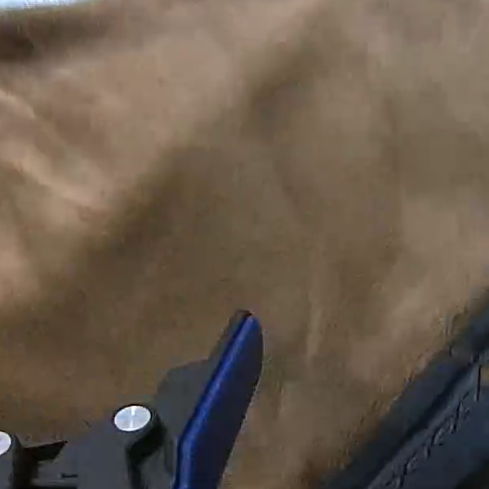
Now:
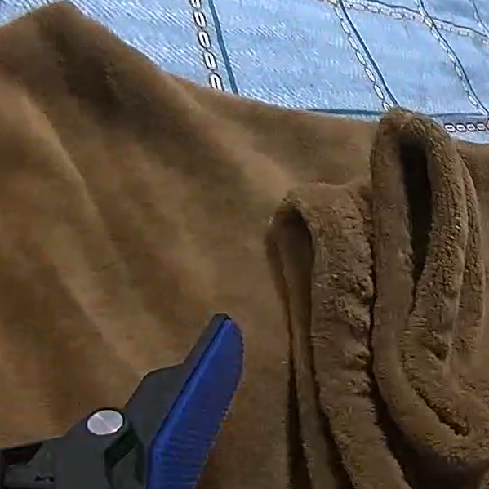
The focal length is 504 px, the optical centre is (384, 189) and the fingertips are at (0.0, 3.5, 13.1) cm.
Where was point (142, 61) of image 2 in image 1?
[43, 7]
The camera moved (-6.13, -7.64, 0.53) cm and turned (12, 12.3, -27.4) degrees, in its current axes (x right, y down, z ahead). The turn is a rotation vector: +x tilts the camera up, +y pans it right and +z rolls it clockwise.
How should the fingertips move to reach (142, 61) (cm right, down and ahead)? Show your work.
In image 1: (43, 7)
Lens distortion: too large to triangulate
Depth ≈ 17.2 cm
Right of the camera ≈ -9.2 cm
Down from the camera ≈ -4.9 cm
From the fingertips = (right, down, depth) − fingertips = (-9.2, -4.9, 17.2) − (0.0, 3.5, 13.1) = (-9.2, -8.4, 4.1) cm
Between the fingers? no
